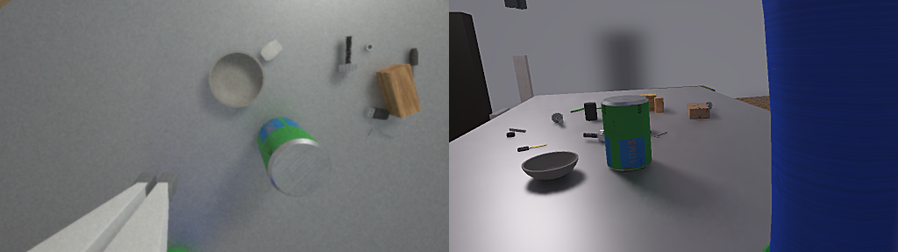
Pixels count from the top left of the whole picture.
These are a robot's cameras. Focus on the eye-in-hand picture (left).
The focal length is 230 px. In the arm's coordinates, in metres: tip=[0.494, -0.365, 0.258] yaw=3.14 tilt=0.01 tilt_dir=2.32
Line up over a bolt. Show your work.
Bolt: pixel (348, 55)
Spot straight below the gripper: (202, 105)
Offset right in the picture ≈ 0.211 m
Offset up in the picture ≈ 0.075 m
Picture right, in the arm's axes = (cos(yaw), sin(yaw)) = (cos(3.14), sin(3.14)) = (-1.000, 0.002)
Picture up, in the arm's axes = (-sin(yaw), cos(yaw)) = (-0.002, -1.000)
Move = offset right · picture right + offset up · picture up = 0.211 · (-1.000, 0.002) + 0.075 · (-0.002, -1.000) = (-0.211, -0.075) m
Goal = tip + move = (0.494, -0.365) + (-0.211, -0.075) = (0.283, -0.440) m
Distance to move = √((-0.211)² + (-0.075)²) = 0.224 m
Already lined up (within 0.02 m)? 0.224 ≥ 0.02, so no
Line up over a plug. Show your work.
Plug: pixel (271, 50)
Spot straight below the gripper: (202, 105)
Offset right in the picture ≈ 0.102 m
Offset up in the picture ≈ 0.082 m
Picture right, in the arm's axes = (cos(yaw), sin(yaw)) = (cos(3.14), sin(3.14)) = (-1.000, 0.002)
Picture up, in the arm's axes = (-sin(yaw), cos(yaw)) = (-0.002, -1.000)
Move = offset right · picture right + offset up · picture up = 0.102 · (-1.000, 0.002) + 0.082 · (-0.002, -1.000) = (-0.102, -0.082) m
Goal = tip + move = (0.494, -0.365) + (-0.102, -0.082) = (0.392, -0.447) m
Distance to move = √((-0.102)² + (-0.082)²) = 0.131 m
Already lined up (within 0.02 m)? 0.131 ≥ 0.02, so no
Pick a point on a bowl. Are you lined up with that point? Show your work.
Bowl: pixel (237, 79)
Spot straight below the gripper: (202, 105)
Offset right in the picture ≈ 0.054 m
Offset up in the picture ≈ 0.041 m
Picture right, in the arm's axes = (cos(yaw), sin(yaw)) = (cos(3.14), sin(3.14)) = (-1.000, 0.002)
Picture up, in the arm's axes = (-sin(yaw), cos(yaw)) = (-0.002, -1.000)
Move = offset right · picture right + offset up · picture up = 0.054 · (-1.000, 0.002) + 0.041 · (-0.002, -1.000) = (-0.054, -0.041) m
Goal = tip + move = (0.494, -0.365) + (-0.054, -0.041) = (0.440, -0.406) m
Distance to move = √((-0.054)² + (-0.041)²) = 0.068 m
Lined up (within 0.02 m)? 0.068 ≥ 0.02, so no
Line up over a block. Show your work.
Block: pixel (399, 90)
Spot straight below the gripper: (202, 105)
Offset right in the picture ≈ 0.282 m
Offset up in the picture ≈ 0.027 m
Picture right, in the arm's axes = (cos(yaw), sin(yaw)) = (cos(3.14), sin(3.14)) = (-1.000, 0.002)
Picture up, in the arm's axes = (-sin(yaw), cos(yaw)) = (-0.002, -1.000)
Move = offset right · picture right + offset up · picture up = 0.282 · (-1.000, 0.002) + 0.027 · (-0.002, -1.000) = (-0.282, -0.026) m
Goal = tip + move = (0.494, -0.365) + (-0.282, -0.026) = (0.212, -0.391) m
Distance to move = √((-0.282)² + (-0.026)²) = 0.283 m
Already lined up (within 0.02 m)? 0.283 ≥ 0.02, so no
